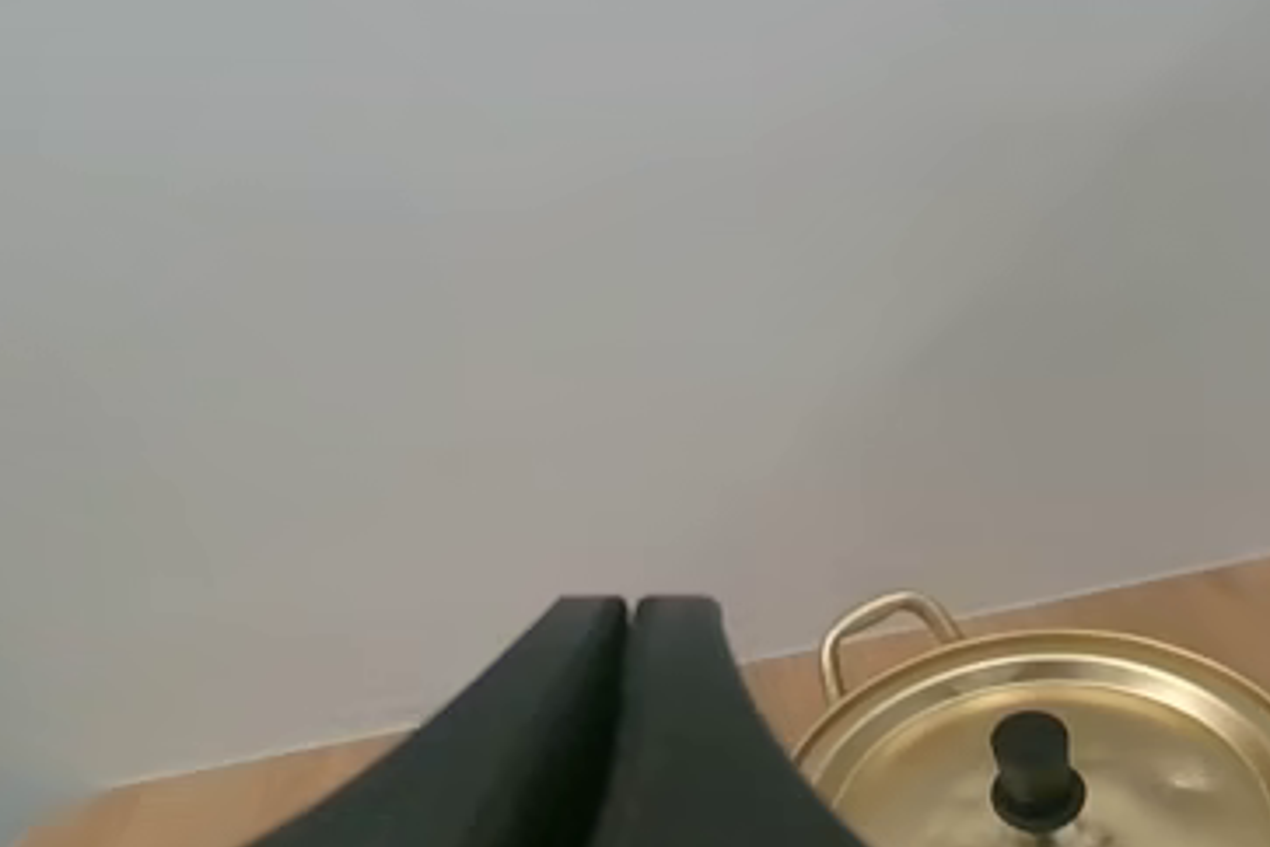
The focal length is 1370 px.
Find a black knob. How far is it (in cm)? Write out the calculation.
Position in the image: (1040, 792)
Edges: (1039, 712), (1039, 834)
Size in the image = 834 − 712 = 122 px
Physical size ≈ 3.5 cm
Distance = focal length × physical size ÷ size in the image = 1370 × 3.5 ÷ 122 = 39.3 cm
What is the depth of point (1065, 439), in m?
0.584
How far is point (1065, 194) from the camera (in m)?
0.540
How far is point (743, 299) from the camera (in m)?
0.547
